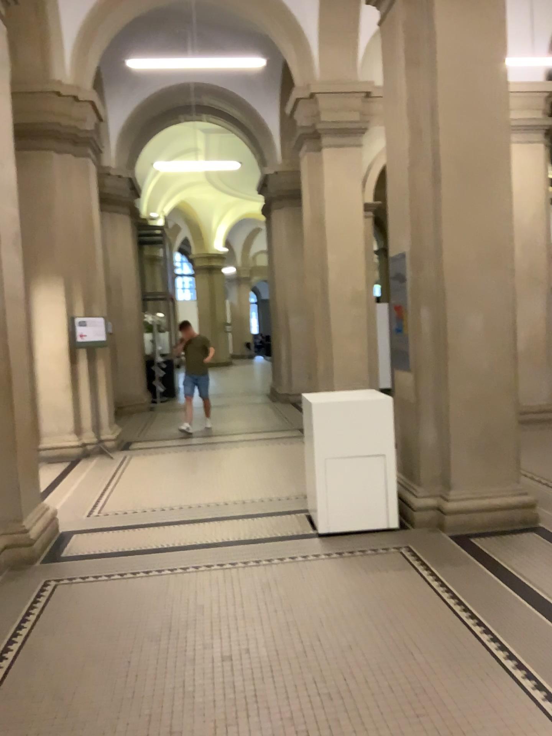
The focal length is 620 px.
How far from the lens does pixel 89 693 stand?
268cm

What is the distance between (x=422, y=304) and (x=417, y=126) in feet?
4.32

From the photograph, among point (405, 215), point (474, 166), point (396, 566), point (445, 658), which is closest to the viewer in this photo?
point (445, 658)

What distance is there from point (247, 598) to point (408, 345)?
2.25 m

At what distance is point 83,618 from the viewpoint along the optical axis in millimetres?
3387

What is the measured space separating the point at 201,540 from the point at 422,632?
1918 millimetres

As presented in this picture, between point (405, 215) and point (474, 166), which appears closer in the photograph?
point (474, 166)

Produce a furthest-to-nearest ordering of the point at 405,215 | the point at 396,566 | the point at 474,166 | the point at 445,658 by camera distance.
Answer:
the point at 405,215 > the point at 474,166 > the point at 396,566 > the point at 445,658

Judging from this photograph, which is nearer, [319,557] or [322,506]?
[319,557]

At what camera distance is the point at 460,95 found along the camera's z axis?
4.45 metres

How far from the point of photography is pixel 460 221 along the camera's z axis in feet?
14.6

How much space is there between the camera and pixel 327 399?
4.52 meters

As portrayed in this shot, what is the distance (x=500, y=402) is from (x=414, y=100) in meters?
2.33

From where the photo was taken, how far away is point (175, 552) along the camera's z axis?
432cm

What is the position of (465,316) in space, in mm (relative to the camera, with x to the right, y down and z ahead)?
(1371, -360, 4492)

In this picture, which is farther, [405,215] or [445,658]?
[405,215]

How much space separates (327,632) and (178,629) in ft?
2.55

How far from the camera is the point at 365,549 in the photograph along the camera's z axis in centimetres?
423

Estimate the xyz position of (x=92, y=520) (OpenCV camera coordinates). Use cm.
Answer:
(-141, 118, 471)

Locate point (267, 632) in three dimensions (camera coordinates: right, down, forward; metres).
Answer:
(-0.05, 1.35, 3.14)

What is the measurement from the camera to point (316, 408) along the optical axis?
14.8 ft

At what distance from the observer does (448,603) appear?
3344mm

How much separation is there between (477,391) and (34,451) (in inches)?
131
